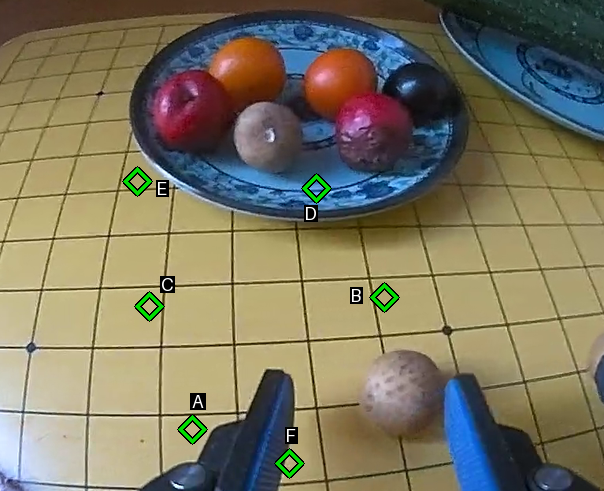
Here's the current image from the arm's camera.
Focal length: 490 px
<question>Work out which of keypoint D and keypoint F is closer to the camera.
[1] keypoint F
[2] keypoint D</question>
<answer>[1] keypoint F</answer>
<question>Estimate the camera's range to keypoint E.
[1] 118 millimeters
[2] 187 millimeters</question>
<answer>[2] 187 millimeters</answer>
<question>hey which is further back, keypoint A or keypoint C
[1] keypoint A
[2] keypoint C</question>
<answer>[2] keypoint C</answer>
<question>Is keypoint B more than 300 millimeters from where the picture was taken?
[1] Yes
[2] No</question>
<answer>[2] No</answer>
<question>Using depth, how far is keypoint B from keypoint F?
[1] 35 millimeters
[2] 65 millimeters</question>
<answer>[2] 65 millimeters</answer>
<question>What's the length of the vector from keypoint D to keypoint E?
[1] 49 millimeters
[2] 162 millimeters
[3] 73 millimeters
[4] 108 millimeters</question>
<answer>[3] 73 millimeters</answer>
